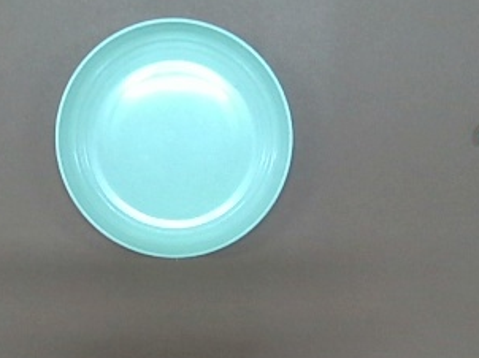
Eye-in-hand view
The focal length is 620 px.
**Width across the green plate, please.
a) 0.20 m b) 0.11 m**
a) 0.20 m

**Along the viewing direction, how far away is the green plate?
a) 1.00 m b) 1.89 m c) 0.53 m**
c) 0.53 m

